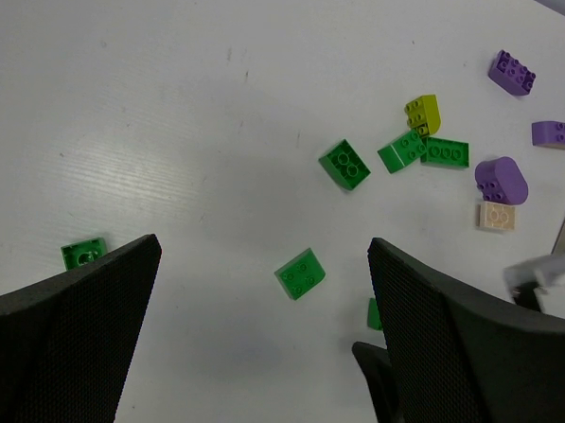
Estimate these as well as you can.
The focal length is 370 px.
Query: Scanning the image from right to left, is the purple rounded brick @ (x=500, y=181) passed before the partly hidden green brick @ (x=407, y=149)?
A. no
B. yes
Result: B. yes
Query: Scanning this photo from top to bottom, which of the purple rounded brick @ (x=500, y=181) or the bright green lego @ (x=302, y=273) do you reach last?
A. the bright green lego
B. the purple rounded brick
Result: A. the bright green lego
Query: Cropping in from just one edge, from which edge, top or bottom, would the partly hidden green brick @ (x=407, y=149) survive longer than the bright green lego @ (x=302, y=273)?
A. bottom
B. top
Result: A. bottom
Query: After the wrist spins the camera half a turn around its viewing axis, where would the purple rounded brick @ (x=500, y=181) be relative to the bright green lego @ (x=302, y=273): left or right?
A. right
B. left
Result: B. left
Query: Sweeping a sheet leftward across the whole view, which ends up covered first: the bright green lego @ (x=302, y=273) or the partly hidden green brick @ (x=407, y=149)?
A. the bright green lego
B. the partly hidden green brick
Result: B. the partly hidden green brick
